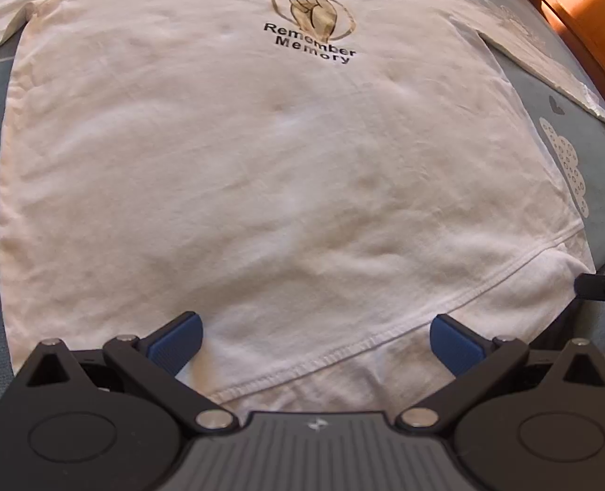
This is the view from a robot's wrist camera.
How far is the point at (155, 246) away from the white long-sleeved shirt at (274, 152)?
8.4 centimeters.
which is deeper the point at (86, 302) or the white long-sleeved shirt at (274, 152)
The white long-sleeved shirt at (274, 152).
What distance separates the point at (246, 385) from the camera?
14.7 centimeters.
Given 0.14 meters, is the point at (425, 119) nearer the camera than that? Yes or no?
No.
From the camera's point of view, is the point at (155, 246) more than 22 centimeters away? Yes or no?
No.
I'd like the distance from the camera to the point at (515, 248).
23.6 centimeters.
